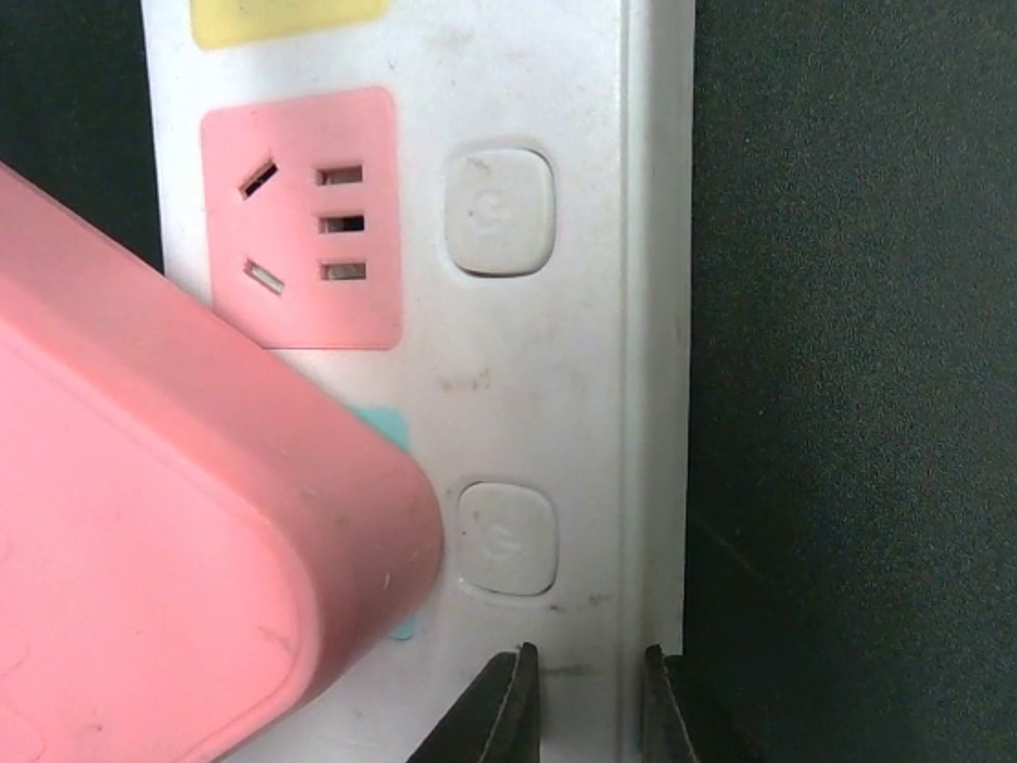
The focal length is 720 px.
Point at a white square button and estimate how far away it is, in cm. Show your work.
Pixel: (502, 211)
Endpoints: (500, 149), (500, 275)
Size in pixels = 275 − 149 = 126 px
True size ≈ 1.4 cm
Depth = focal length × true size / size in pixels = 720 × 1.4 / 126 = 8.0 cm
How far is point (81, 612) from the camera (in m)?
0.08
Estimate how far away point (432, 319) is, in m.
0.09
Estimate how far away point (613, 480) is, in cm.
8.5
